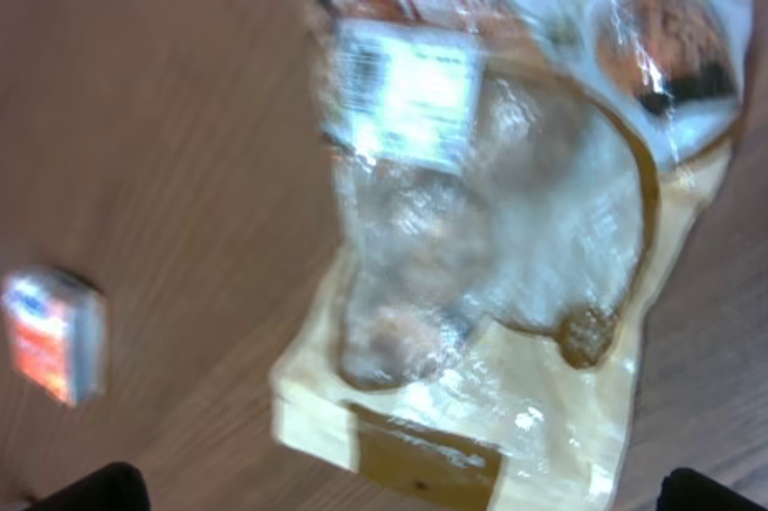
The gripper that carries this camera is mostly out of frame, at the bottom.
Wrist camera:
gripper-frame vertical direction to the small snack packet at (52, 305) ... Down.
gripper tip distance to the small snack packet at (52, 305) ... 0.30 meters.
